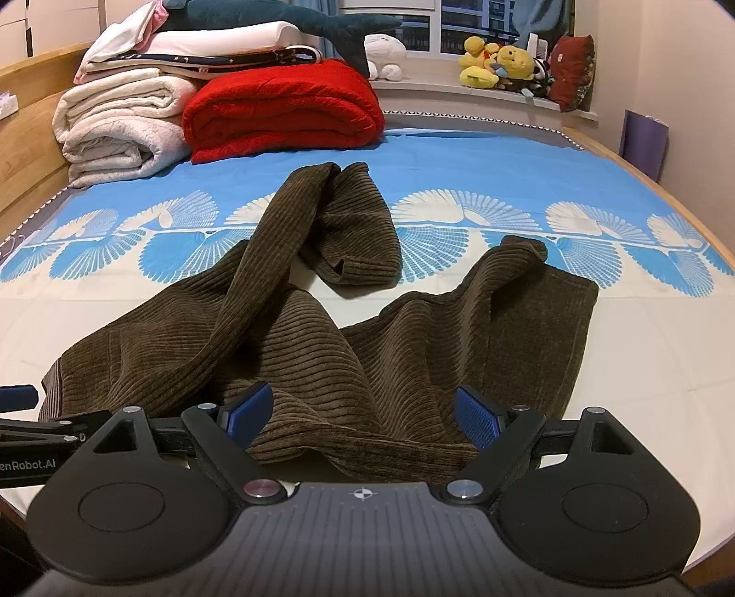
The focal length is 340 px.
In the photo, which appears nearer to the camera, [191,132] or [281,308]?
[281,308]

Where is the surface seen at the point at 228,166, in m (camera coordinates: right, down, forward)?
(-0.382, -0.397, 0.842)

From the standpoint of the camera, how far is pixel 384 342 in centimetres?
35.3

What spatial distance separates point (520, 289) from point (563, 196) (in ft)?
1.476

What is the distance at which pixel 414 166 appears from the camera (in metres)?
0.786

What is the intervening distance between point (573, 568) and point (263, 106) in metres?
0.996

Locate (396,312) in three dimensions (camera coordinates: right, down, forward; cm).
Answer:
(3.4, 0.5, 38.0)

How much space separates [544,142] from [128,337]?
1354 mm

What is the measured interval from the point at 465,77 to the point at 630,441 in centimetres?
151.4

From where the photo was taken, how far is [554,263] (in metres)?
0.483

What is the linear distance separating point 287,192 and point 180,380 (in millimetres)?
310

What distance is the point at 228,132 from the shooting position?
2.763 ft

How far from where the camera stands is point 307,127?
2.789ft

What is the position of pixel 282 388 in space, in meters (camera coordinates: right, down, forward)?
(-0.072, 0.068, 0.283)

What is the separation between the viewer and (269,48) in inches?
29.54

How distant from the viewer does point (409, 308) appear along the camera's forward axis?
37.3cm

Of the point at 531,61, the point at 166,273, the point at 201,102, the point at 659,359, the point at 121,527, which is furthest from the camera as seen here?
the point at 531,61

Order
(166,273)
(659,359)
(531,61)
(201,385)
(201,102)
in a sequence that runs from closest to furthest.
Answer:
(201,385)
(659,359)
(166,273)
(201,102)
(531,61)

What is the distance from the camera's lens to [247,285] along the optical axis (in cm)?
34.4

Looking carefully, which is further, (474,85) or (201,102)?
(474,85)

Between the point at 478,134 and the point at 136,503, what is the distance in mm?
1234

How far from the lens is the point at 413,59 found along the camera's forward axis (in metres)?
1.653

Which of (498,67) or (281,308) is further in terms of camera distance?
(498,67)
